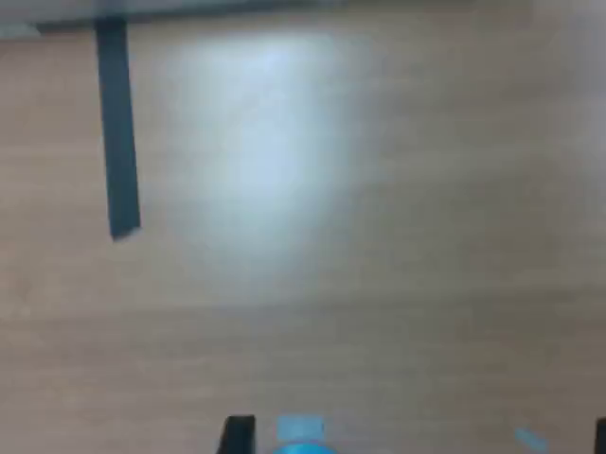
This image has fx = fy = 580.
(1) How far is the spot at (293, 370) from me, looking through this camera? [centimeters] A rough figure will do. Don't use digits.
Solution: forty-one centimetres
(2) Find the distance between the spot at (271, 20) and the camera. [centimeters] A rough figure will do. Don't use digits.
Solution: forty-two centimetres
(3) Measure the straight-line distance from the spot at (407, 408) to the spot at (328, 236). [centimeters] A rough figure will do. Don't use digits.
Solution: thirteen centimetres
